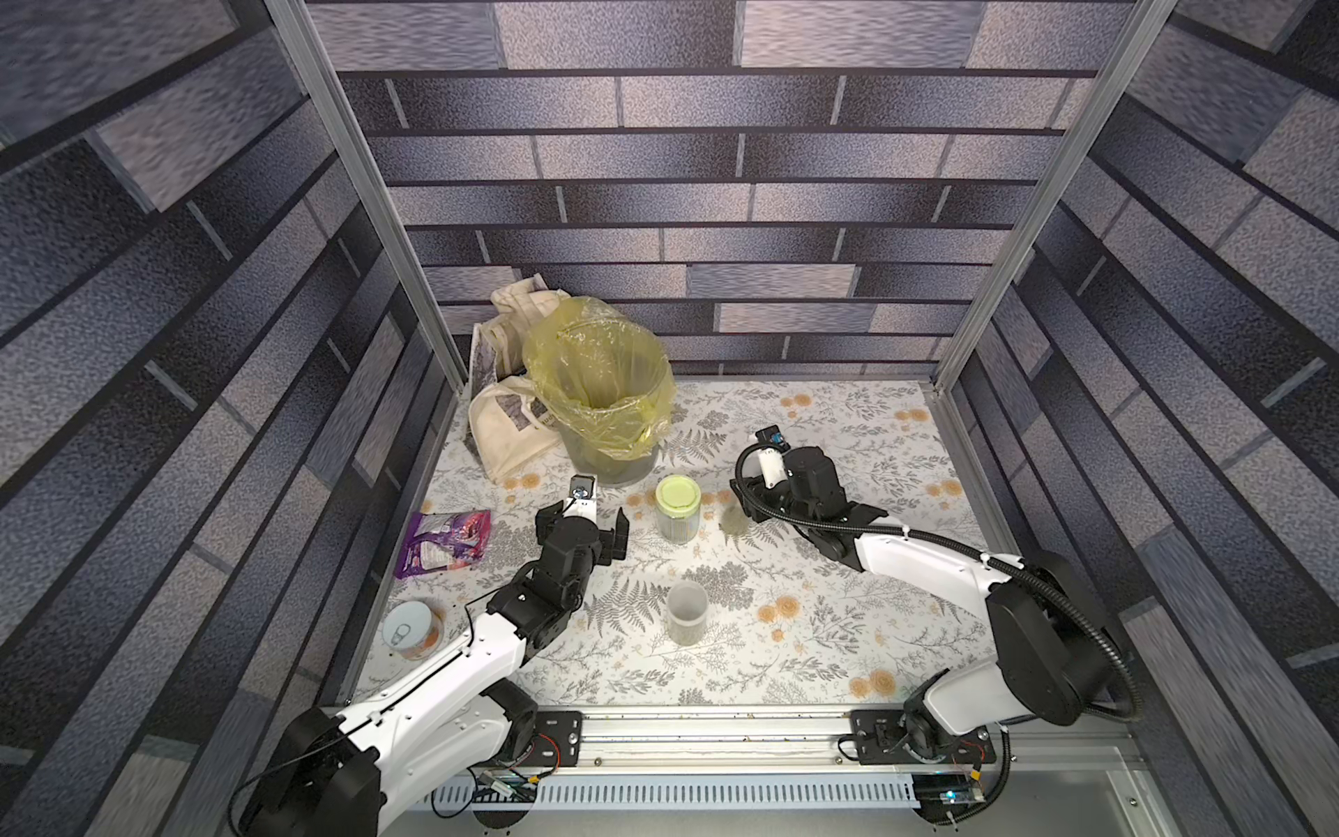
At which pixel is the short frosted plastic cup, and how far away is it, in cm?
(687, 600), 76.6 cm
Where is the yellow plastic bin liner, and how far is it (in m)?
(600, 374), 1.022 m
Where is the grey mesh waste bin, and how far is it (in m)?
(601, 468), 1.042 m
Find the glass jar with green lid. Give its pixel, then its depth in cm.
(680, 496), 87.3 cm
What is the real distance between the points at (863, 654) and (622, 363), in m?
0.68
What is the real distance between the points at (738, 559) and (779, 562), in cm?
7.5
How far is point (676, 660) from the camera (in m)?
0.83
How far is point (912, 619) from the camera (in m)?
0.88
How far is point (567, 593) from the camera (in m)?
0.65
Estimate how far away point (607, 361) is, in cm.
102.2
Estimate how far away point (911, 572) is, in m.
0.57
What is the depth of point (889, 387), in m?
1.22
